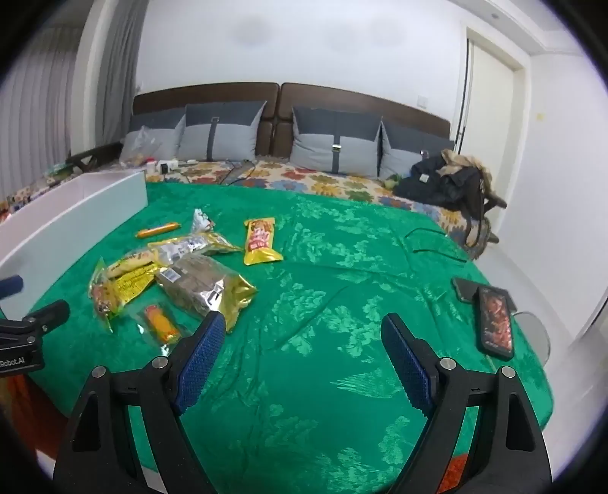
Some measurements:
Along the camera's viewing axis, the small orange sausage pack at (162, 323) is 22.7 centimetres out.
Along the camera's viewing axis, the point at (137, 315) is 23.1 centimetres out.
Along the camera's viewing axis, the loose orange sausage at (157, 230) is 41.8 centimetres out.
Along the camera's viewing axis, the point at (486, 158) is 158.2 centimetres out.
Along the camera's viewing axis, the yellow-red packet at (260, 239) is 40.8 centimetres out.
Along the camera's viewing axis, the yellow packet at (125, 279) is 27.6 centimetres out.
